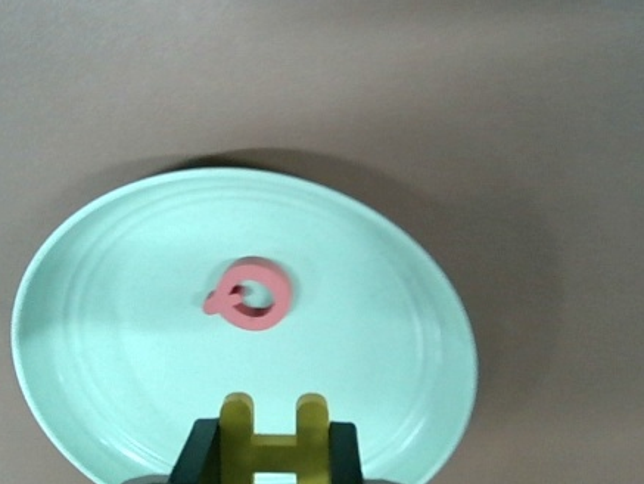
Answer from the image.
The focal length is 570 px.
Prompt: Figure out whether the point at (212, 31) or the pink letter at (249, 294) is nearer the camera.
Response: the point at (212, 31)

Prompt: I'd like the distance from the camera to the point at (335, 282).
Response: ~0.246 meters

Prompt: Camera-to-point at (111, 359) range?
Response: ~0.269 meters

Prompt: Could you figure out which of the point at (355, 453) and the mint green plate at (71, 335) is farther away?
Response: the mint green plate at (71, 335)

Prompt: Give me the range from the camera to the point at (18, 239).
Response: ~0.248 meters

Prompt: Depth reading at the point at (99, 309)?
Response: ~0.256 meters

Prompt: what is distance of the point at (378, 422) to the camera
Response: ~0.275 meters

